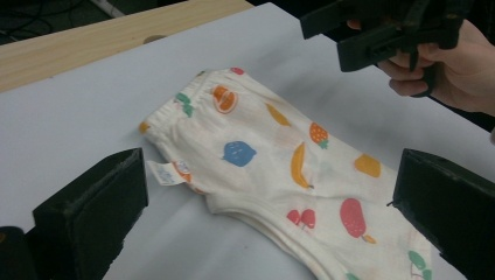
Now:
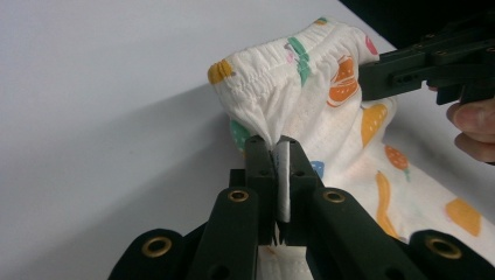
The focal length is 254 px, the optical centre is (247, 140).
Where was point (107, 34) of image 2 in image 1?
[110, 89]
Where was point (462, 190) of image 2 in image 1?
[377, 150]
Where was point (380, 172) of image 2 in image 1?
[299, 146]
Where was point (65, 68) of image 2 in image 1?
[90, 117]
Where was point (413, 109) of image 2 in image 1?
[345, 94]
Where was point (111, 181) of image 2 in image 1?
hidden
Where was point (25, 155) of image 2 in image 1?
[80, 169]
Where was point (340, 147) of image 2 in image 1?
[265, 135]
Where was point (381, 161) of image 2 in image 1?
[305, 139]
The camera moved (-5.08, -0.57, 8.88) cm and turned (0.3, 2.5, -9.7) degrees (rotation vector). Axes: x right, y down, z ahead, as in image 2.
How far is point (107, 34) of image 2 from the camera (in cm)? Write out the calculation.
Match in image 1: (110, 89)
Lens distortion: small
Corrected for the turn = (110, 89) rotated by (-0.3, -2.5, 9.7) degrees = (106, 65)
Shift in y = 65 - 34 = 31 px
Pixels from centre = 65 - 140 = -75 px
Depth = (focal length × move down - pixels from centre × move ahead) / shift = (254 × (-0.57) - (-75) × 8.88) / 31 = (-144.78 - (-666)) / 31 = 521.22 / 31 = 16.8 cm
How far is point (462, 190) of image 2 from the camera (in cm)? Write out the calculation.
Match in image 1: (377, 150)
Lens distortion: small
Corrected for the turn = (377, 150) rotated by (-0.3, -2.5, 9.7) degrees = (360, 172)
Shift in x = 360 - 462 = -102 px
Pixels from centre = 360 - 247 = 113 px
Depth = (focal length × move right - pixels from centre × move ahead) / shift = (254 × (-5.08) - 113 × 8.88) / (-102) = (-1290.32 - 1003.44) / (-102) = -2293.76 / (-102) = 22.5 cm
